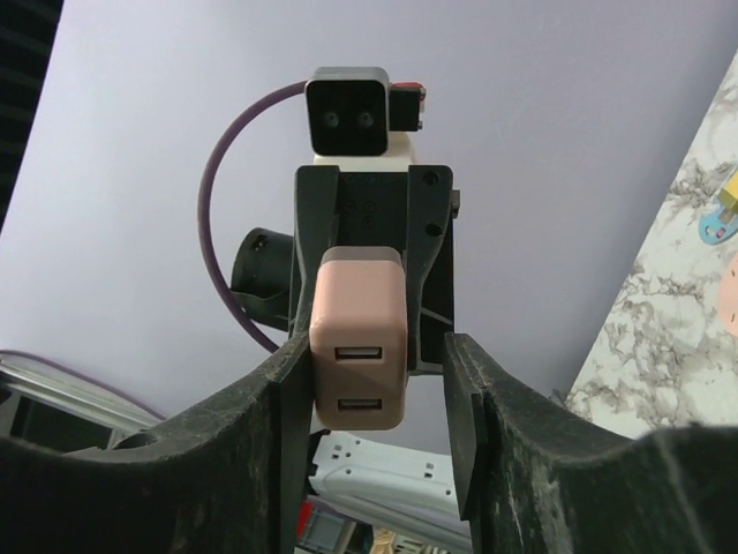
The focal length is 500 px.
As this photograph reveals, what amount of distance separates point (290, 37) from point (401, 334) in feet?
2.326

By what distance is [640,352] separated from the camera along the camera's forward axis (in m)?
0.596

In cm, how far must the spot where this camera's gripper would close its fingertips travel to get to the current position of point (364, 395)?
1.8

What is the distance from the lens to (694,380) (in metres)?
0.484

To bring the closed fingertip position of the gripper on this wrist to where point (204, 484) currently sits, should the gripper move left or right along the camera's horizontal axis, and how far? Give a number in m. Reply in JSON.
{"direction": "left", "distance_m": 0.022}

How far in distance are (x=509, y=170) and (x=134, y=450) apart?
2.406 feet

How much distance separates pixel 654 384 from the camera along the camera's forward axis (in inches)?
21.44

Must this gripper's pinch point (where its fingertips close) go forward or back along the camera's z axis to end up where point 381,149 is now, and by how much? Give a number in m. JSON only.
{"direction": "forward", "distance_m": 0.121}

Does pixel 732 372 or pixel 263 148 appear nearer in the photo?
pixel 732 372

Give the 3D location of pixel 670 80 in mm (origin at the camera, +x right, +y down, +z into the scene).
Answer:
(438, -286, 692)

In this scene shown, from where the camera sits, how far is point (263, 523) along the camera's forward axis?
82 millimetres

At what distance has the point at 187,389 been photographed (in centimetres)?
83.3

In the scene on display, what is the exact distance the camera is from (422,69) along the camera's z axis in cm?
72.3

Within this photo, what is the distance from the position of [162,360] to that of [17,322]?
0.790 ft

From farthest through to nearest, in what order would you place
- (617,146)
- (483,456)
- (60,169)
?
(60,169)
(617,146)
(483,456)

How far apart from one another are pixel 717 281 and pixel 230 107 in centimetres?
67.6

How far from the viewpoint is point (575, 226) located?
2.428ft

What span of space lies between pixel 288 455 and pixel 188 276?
749 millimetres

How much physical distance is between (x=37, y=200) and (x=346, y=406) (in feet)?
2.766

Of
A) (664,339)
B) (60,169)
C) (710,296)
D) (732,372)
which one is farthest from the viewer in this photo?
(60,169)

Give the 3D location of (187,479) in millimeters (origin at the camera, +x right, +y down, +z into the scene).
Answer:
(-18, 21, 52)

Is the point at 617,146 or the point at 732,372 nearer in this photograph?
the point at 732,372

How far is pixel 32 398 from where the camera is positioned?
82.9 centimetres

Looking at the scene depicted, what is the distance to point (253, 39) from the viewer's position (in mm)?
733

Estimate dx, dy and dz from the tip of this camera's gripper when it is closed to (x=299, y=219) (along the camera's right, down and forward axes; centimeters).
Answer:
(-3.5, -4.5, 7.8)

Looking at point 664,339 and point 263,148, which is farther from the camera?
point 263,148

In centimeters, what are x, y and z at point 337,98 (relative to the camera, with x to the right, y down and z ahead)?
(-1.6, -9.0, 25.6)
